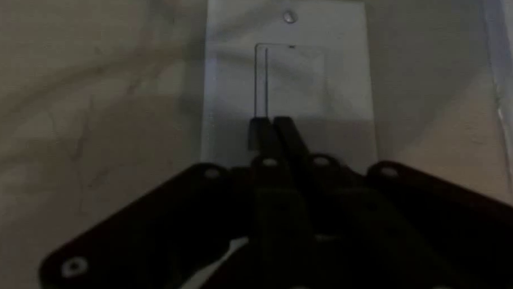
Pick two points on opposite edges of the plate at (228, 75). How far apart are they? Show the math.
Actual size ~ 8.1 cm
Edge pixels: (204, 77), (370, 81)
Size in pixels = sqrt((370 - 204)**2 + (81 - 77)**2) = 166 px
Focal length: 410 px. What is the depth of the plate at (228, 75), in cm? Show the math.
Distance from the camera = focal length * actual size / size in pixels = 410 * 8.1 / 166 = 20.0 cm
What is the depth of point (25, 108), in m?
0.183
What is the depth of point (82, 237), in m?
0.094
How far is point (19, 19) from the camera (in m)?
0.194
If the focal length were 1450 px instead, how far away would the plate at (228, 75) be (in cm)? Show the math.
Distance from the camera = focal length * actual size / size in pixels = 1450 * 8.1 / 166 = 70.8 cm
